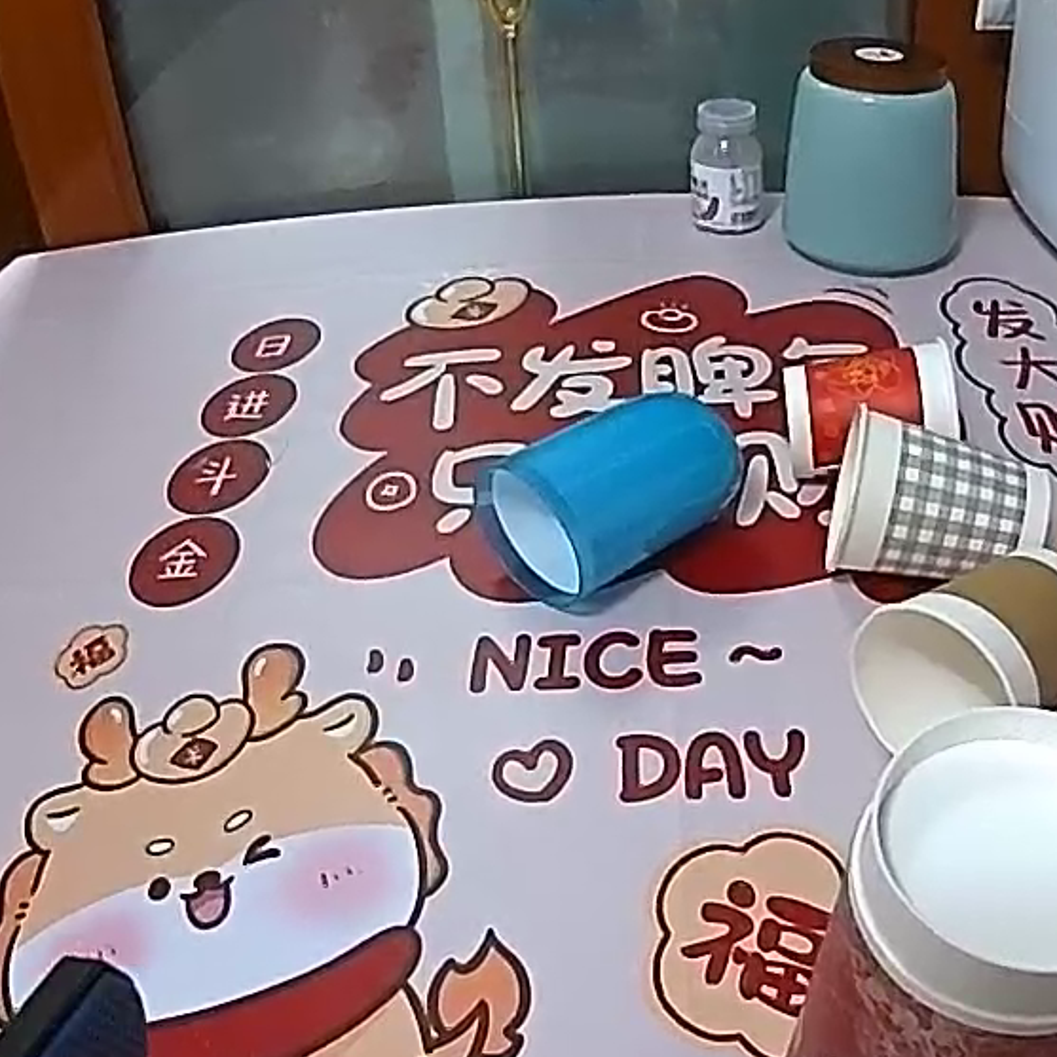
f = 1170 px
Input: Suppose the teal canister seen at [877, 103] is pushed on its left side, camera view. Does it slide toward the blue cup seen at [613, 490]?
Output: no
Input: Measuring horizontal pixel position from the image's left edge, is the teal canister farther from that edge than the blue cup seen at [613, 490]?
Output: yes
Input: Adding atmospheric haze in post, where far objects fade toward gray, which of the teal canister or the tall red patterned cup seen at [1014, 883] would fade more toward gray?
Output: the teal canister
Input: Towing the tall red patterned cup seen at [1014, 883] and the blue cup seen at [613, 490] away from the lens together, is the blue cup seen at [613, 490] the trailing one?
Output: no
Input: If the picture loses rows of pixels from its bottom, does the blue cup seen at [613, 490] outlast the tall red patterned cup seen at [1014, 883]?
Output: yes
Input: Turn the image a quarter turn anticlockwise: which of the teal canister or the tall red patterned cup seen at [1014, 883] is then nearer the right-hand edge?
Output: the tall red patterned cup
